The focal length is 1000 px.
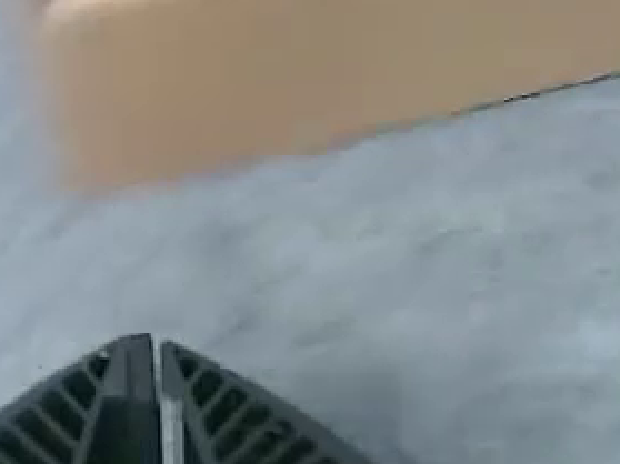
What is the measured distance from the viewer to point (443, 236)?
10.51 inches

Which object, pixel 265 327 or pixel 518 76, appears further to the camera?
pixel 518 76

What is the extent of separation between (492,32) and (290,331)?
0.10 m

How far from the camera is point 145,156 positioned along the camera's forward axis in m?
0.26

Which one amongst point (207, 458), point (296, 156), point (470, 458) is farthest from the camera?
point (296, 156)

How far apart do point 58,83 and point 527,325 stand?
128 millimetres

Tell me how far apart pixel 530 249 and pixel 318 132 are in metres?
0.06

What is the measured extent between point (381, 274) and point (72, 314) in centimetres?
7.8

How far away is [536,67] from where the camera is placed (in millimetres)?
289

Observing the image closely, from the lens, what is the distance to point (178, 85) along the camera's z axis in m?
0.24

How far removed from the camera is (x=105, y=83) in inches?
9.08

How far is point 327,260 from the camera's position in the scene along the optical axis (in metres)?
0.26

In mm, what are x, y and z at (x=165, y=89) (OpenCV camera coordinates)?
(-35, -34, 239)

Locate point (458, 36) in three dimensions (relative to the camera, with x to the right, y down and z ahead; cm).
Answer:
(3.8, -5.1, 26.4)

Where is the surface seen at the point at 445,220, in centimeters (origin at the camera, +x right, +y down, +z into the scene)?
(3.6, -0.3, 27.0)

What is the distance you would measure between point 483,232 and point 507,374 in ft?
0.14

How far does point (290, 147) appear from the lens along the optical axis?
276 millimetres

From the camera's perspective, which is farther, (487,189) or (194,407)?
(487,189)

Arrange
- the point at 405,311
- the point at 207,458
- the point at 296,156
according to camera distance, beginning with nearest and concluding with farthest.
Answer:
1. the point at 207,458
2. the point at 405,311
3. the point at 296,156

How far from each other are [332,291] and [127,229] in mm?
55

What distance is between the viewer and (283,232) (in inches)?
10.31

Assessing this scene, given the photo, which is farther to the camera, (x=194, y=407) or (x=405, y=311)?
(x=405, y=311)

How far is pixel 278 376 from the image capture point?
23.7 centimetres
